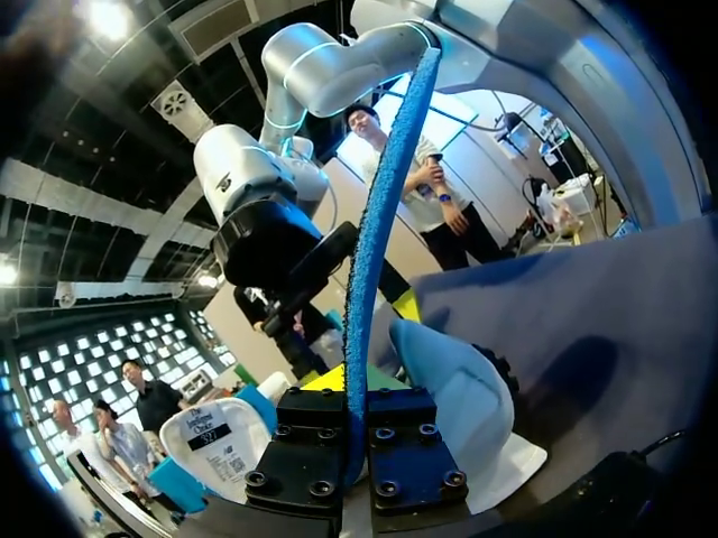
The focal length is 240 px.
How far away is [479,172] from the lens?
2063 mm

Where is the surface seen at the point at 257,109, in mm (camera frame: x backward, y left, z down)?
(-4116, 2290, -3792)

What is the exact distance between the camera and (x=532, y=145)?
1678mm

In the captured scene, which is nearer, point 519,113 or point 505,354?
point 505,354

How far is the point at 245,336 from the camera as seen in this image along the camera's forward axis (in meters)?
2.310

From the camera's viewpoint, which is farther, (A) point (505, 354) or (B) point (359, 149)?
(B) point (359, 149)

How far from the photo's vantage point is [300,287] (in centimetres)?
20.4

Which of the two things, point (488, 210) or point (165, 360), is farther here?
point (165, 360)

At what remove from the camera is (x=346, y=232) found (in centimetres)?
19.0

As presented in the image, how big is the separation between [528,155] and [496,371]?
276.3 centimetres

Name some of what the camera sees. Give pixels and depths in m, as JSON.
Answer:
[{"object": "blue strip", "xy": [376, 248], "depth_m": 0.065}]

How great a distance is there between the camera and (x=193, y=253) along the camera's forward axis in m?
6.016

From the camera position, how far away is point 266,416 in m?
0.540

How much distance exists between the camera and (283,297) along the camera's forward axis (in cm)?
20.7

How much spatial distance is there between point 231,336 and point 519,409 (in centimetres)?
274.3

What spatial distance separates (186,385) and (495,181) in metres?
4.857

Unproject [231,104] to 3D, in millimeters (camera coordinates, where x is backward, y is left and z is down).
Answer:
(-3574, 2691, -3637)

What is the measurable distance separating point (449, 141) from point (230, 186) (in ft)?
6.089
